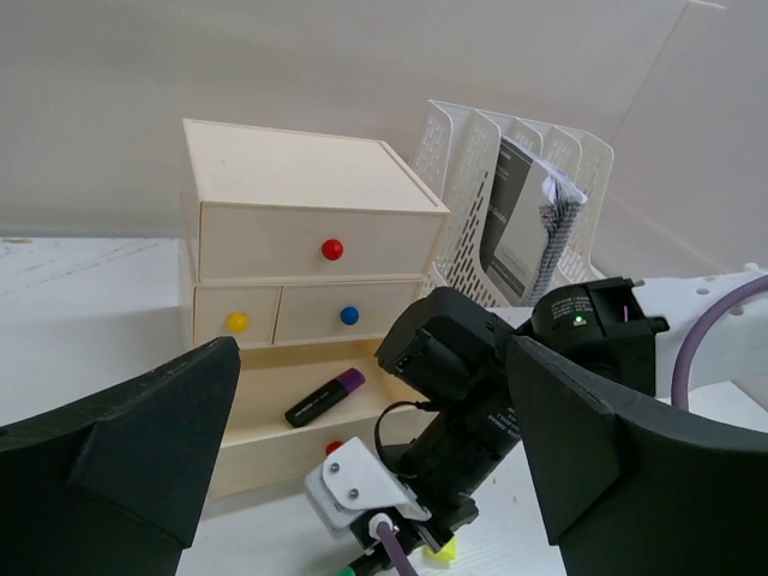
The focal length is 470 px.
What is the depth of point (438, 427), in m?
0.331
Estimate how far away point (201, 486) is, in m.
0.119
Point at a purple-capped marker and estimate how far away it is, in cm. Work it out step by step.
Pixel: (325, 397)
Opposite edges: (289, 423), (361, 372)
Span in pixels = √((361 - 289)² + (423 - 372)²) = 88 px
Real span ≈ 10.4 cm
Depth = focal length × real span / span in pixels = 470 × 10.4 / 88 = 55.5 cm
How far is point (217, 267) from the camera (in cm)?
38.7
